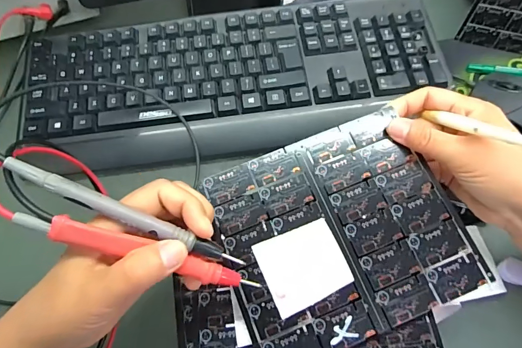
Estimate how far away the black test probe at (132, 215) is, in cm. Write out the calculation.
Edge pixels: (3, 162), (242, 265)
Actual size: about 15.0 cm
Size in pixels = sqrt((242 - 3)^2 + (265 - 162)^2) = 260 px
Focal length: about 350 px
Depth = focal length * actual size / size in pixels = 350 * 15.0 / 260 = 20.2 cm
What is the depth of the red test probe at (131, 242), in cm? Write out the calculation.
Edge pixels: (13, 214), (260, 286)
Actual size: about 14.9 cm
Size in pixels = sqrt((260 - 13)^2 + (286 - 214)^2) = 257 px
Depth = focal length * actual size / size in pixels = 350 * 14.9 / 257 = 20.3 cm
